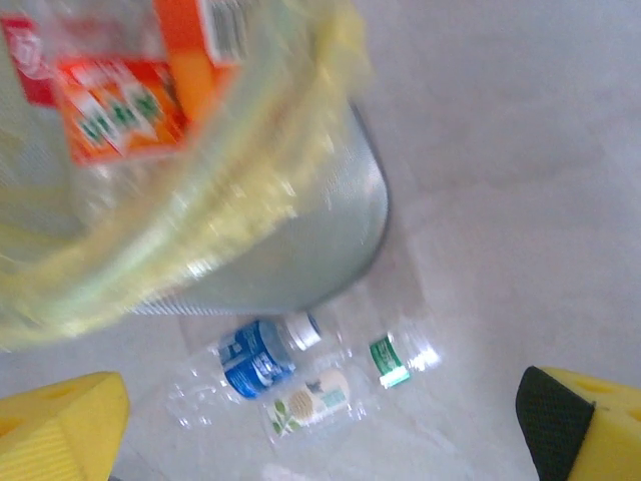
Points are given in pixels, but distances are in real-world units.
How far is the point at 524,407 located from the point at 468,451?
0.906ft

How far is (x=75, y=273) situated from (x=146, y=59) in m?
0.100

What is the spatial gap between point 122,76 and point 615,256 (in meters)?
0.363

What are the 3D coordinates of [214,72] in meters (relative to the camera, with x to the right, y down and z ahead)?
(-0.042, -0.070, 0.163)

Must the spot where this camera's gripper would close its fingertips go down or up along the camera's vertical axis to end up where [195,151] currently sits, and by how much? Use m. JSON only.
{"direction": "up", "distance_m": 0.064}

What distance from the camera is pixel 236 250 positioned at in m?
0.173

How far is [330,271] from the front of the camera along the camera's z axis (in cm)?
31.7

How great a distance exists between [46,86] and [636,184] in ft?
1.393

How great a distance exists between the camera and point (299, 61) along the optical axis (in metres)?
0.132

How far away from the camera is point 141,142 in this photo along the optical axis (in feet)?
0.575

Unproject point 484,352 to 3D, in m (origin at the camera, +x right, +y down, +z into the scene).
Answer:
(0.143, 0.094, 0.333)

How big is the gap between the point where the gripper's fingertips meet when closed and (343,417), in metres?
0.304

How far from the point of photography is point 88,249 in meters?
0.140

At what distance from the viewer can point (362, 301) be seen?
0.385 metres

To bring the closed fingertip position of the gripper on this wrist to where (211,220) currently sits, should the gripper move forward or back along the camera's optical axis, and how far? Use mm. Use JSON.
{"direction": "forward", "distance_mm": 55}

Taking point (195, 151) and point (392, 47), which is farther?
point (392, 47)

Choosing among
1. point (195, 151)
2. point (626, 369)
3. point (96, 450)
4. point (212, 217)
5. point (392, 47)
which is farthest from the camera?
point (392, 47)

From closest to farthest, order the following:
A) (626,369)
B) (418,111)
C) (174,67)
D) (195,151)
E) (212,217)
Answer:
(195,151) → (212,217) → (174,67) → (626,369) → (418,111)

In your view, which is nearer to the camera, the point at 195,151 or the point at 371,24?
the point at 195,151

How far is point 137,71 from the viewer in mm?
173

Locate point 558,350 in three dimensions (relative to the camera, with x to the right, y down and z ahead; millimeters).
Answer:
(194, 87, 312)

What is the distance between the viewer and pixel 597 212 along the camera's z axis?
32.3 centimetres

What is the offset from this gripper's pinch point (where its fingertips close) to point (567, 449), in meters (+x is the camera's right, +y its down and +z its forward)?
(0.048, 0.006, -0.016)

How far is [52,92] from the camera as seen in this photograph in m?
0.218

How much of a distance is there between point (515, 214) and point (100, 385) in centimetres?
35.0

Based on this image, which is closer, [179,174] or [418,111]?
[179,174]
